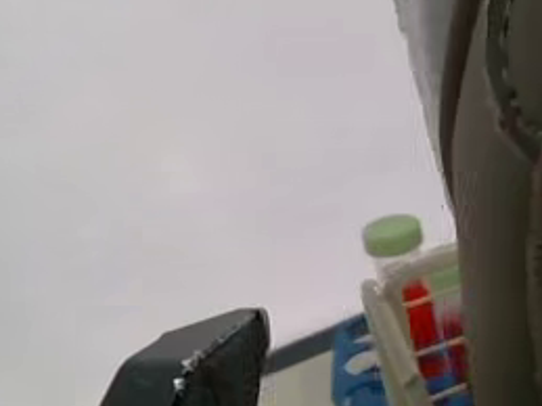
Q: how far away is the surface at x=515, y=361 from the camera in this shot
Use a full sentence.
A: From the lens, the surface at x=515, y=361 is about 70 millimetres away.
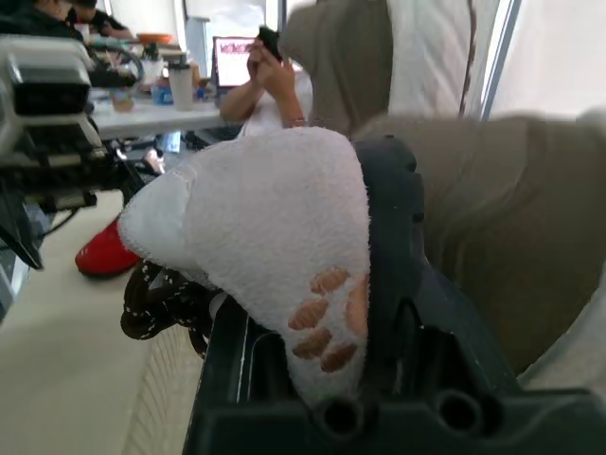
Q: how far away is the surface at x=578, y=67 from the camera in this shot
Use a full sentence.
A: From the lens, the surface at x=578, y=67 is about 789 millimetres away.
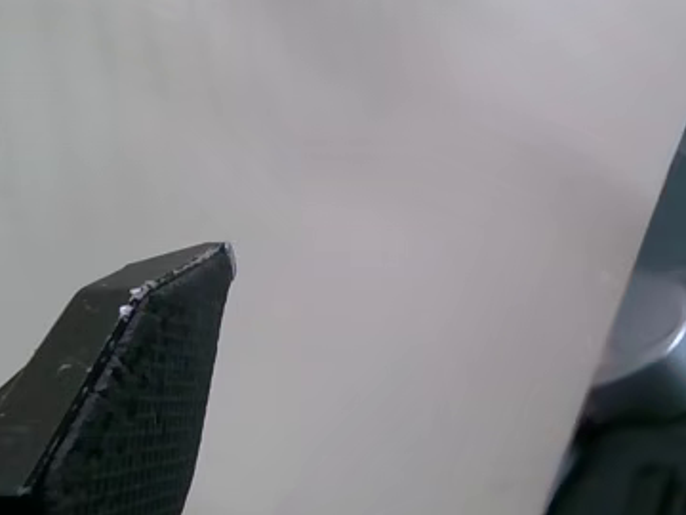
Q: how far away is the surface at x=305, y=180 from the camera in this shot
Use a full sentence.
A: From the lens, the surface at x=305, y=180 is about 179 millimetres away.
